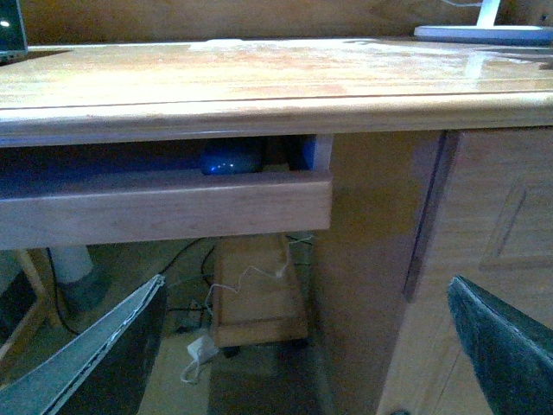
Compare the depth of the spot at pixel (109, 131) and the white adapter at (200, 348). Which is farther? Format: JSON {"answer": "white adapter at (200, 348)"}
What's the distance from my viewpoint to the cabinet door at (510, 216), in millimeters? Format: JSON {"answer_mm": 329}
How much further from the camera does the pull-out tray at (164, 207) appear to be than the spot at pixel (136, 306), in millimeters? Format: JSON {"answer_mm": 192}
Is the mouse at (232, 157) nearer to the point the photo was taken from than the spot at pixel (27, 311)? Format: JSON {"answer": true}
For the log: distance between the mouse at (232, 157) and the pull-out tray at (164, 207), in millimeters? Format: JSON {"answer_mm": 67}
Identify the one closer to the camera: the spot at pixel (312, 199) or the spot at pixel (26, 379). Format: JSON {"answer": "spot at pixel (26, 379)"}
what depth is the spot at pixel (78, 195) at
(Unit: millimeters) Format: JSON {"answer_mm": 261}
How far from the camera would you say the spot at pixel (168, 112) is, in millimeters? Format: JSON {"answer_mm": 231}
